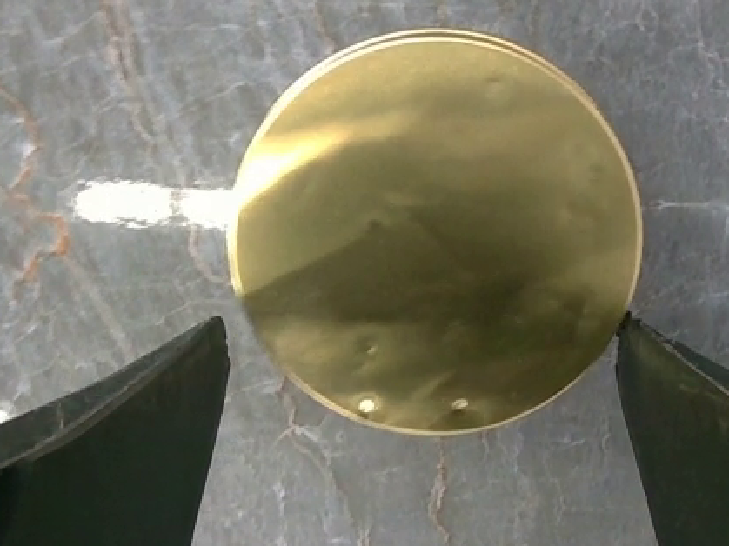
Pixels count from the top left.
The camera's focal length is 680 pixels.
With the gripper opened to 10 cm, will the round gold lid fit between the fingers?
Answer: yes
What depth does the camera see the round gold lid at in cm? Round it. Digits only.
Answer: 13
